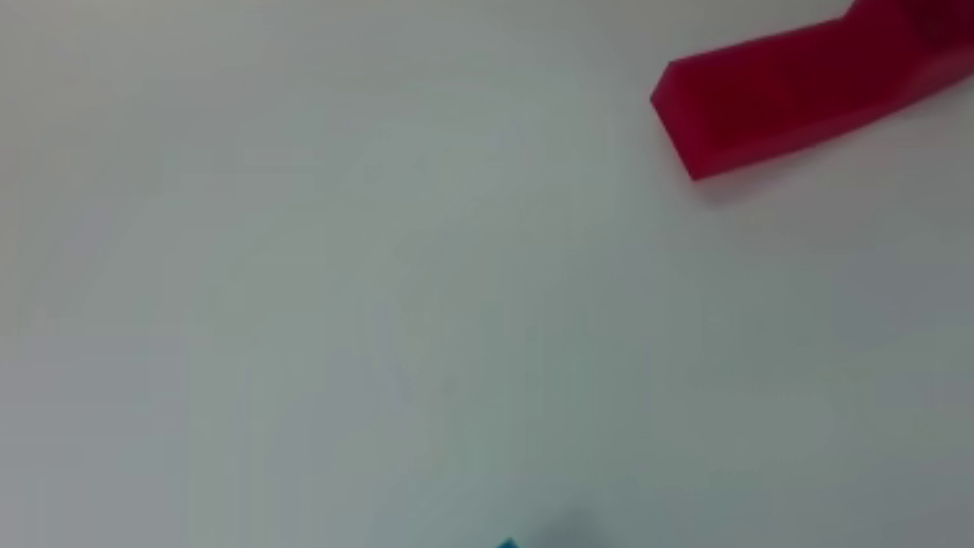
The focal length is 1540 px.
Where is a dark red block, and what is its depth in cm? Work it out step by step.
Position in the image: (748, 103)
Edges: (809, 26), (852, 127)
Apparent size = √((852 − 809)² + (127 − 26)²) = 110 px
True size ≈ 1.6 cm
Distance = focal length × true size / apparent size = 1540 × 1.6 / 110 = 22.4 cm
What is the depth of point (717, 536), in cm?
21.2
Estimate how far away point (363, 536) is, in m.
0.214
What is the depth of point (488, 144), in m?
0.230
